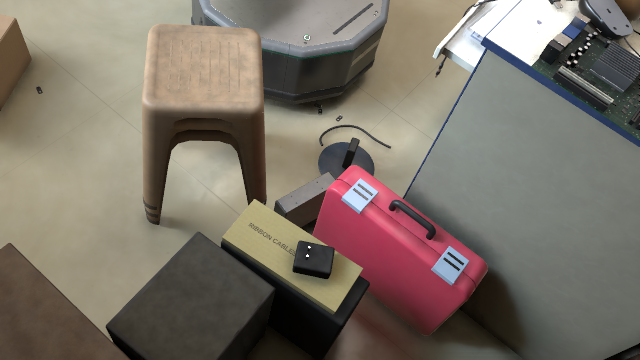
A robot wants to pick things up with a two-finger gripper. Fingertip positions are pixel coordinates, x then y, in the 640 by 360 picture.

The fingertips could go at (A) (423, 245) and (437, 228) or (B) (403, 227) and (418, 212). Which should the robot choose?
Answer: B

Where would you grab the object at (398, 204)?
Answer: [[413, 236], [416, 208]]

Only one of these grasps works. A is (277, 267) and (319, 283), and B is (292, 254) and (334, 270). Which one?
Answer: B

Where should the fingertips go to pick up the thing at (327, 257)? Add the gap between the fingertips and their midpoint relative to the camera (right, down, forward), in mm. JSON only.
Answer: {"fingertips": [[309, 278], [316, 242]], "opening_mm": 80, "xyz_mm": [-13, 158, 1118]}

